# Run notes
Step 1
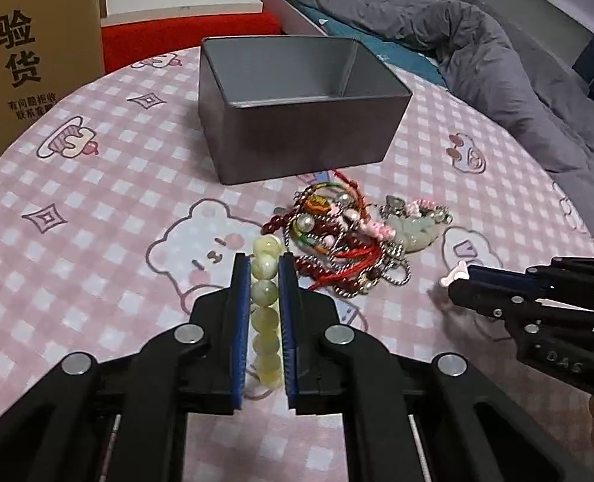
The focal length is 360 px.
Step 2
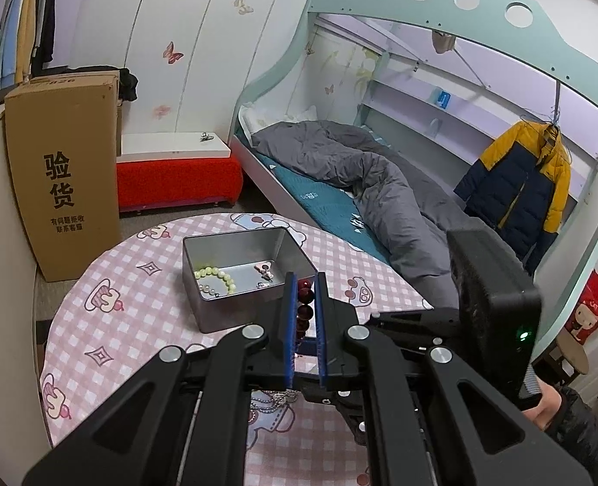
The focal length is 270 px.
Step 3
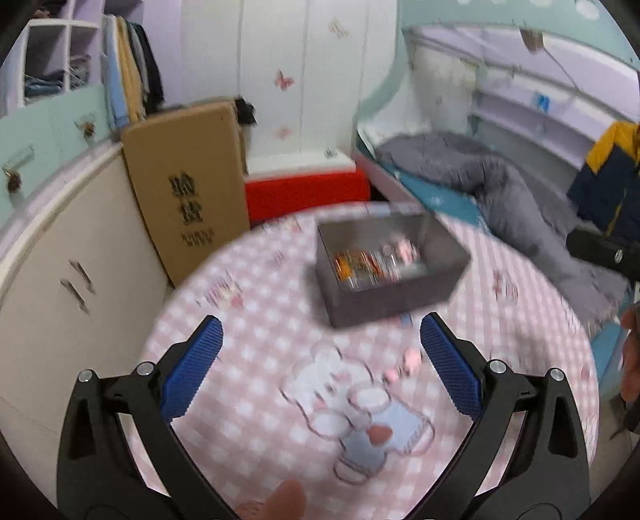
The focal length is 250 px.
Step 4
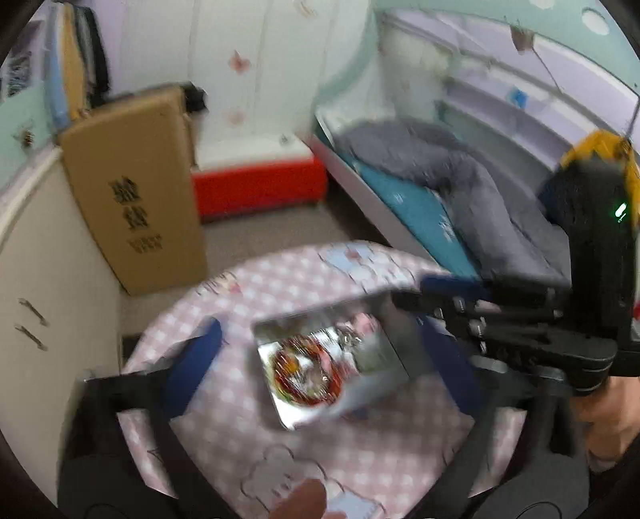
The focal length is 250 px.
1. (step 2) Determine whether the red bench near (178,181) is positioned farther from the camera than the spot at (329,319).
Yes.
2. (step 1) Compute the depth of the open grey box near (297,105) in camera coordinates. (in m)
Close to 0.212 m.
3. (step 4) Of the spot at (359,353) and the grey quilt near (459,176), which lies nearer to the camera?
The spot at (359,353) is nearer the lens.
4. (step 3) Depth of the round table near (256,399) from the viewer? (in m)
The round table near (256,399) sits about 0.170 m away.
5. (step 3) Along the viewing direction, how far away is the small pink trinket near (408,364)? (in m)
Around 0.196 m.
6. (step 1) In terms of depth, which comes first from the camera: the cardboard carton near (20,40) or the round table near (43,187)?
The round table, by the look of it.
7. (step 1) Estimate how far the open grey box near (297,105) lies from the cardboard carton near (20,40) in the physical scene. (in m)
About 0.880 m, straight-line.
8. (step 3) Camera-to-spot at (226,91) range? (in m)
The camera is 1.168 m from the spot at (226,91).
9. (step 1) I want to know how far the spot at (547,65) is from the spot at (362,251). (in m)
They're about 1.355 m apart.
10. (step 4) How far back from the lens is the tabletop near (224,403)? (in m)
Maybe 0.186 m.
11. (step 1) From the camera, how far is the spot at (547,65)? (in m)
Maybe 1.015 m.
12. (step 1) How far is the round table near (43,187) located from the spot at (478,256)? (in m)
Roughly 0.324 m.
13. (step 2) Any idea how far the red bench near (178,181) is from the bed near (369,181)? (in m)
Approximately 0.986 m.
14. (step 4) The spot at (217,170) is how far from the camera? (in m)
Somewhere near 1.101 m.
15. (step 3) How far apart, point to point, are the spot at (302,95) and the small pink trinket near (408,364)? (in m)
It's about 1.556 m.
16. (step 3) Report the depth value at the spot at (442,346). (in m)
0.085 m, roughly.
